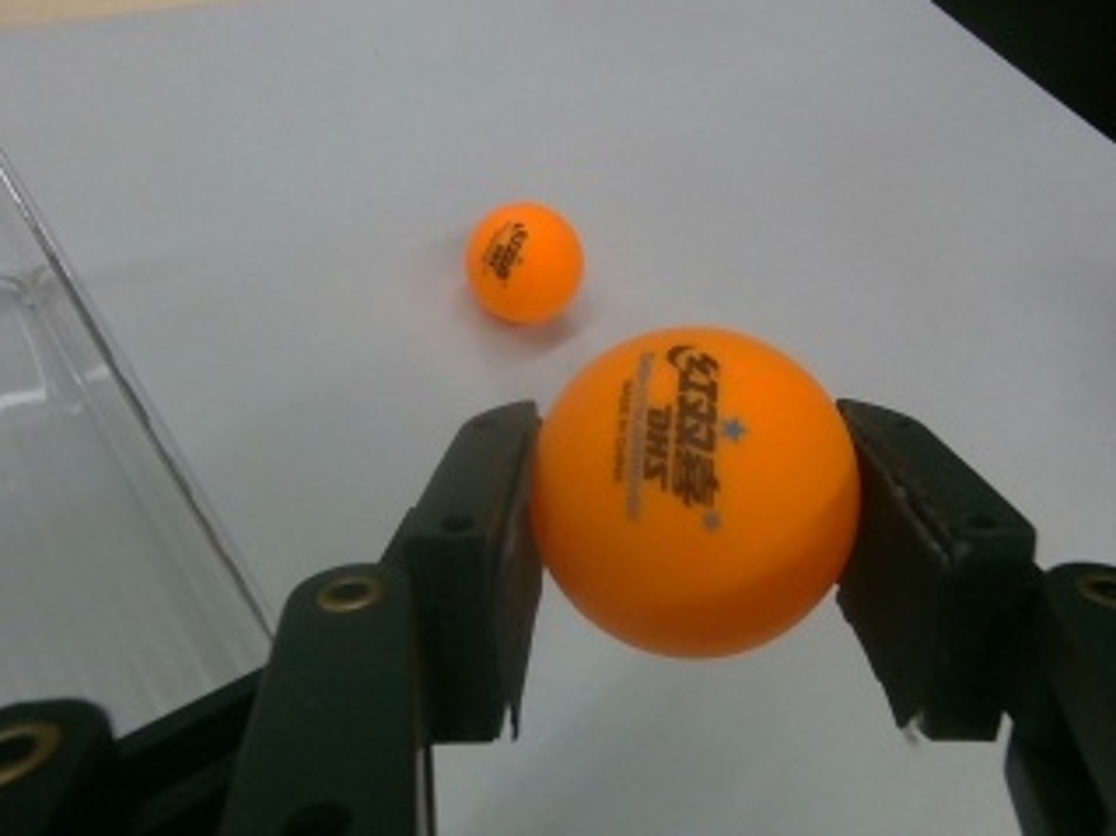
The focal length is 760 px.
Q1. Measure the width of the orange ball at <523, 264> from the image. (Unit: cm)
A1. 3.8cm

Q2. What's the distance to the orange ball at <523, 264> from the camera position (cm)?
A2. 24.1cm

